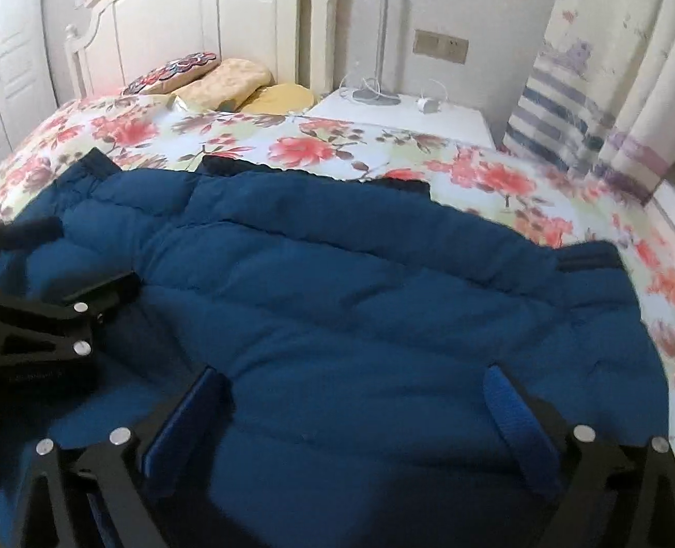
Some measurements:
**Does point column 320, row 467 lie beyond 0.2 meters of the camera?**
No.

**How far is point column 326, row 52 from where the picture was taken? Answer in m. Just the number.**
0.875

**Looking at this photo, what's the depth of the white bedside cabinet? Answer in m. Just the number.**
0.808

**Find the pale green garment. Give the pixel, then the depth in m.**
Not found.

